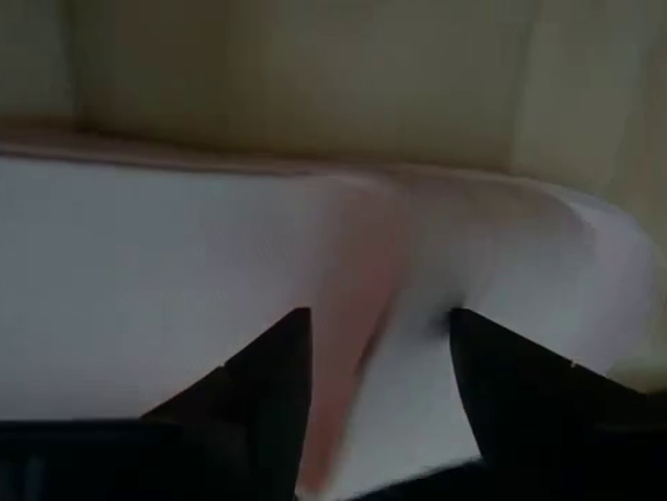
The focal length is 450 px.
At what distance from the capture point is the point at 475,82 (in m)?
0.14

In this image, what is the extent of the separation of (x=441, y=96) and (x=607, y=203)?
8.4cm

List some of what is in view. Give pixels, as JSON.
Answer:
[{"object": "pinkish ridge", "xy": [374, 301]}, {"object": "white slide", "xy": [102, 279]}]

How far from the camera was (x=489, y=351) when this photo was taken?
0.08 meters

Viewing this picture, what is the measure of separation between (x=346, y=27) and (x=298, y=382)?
9.9cm

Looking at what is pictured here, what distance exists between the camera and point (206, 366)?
0.14m

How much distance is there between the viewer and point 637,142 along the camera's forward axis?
165 mm

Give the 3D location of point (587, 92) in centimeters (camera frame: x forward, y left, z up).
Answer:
(15.3, -8.7, 5.4)

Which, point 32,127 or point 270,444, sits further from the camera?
point 32,127

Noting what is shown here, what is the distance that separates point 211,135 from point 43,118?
0.138 ft

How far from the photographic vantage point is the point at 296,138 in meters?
0.13

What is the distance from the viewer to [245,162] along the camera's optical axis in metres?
0.13

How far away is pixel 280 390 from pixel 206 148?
0.08 metres

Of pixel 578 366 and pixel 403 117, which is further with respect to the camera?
pixel 403 117

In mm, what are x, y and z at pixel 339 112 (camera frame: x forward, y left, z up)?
(135, -2, 41)

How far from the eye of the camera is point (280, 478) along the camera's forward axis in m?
0.07

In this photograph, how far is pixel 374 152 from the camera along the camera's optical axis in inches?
5.57
